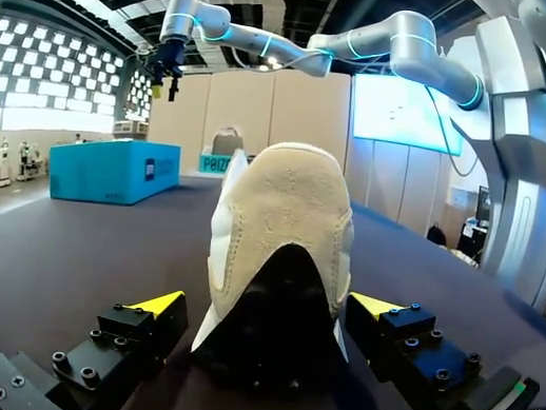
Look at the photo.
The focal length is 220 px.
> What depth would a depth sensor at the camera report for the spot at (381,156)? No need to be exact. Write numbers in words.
two hundred eighteen centimetres
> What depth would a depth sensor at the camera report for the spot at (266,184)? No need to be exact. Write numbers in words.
eight centimetres
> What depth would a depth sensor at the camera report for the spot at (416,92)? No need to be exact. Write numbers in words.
one hundred forty-six centimetres
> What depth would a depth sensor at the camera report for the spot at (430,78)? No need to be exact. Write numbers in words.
thirty-six centimetres
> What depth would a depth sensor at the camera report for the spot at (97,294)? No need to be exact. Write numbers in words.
thirteen centimetres
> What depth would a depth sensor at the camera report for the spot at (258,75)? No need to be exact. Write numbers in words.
two hundred twelve centimetres
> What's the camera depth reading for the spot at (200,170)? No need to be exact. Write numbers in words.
one hundred eighty centimetres
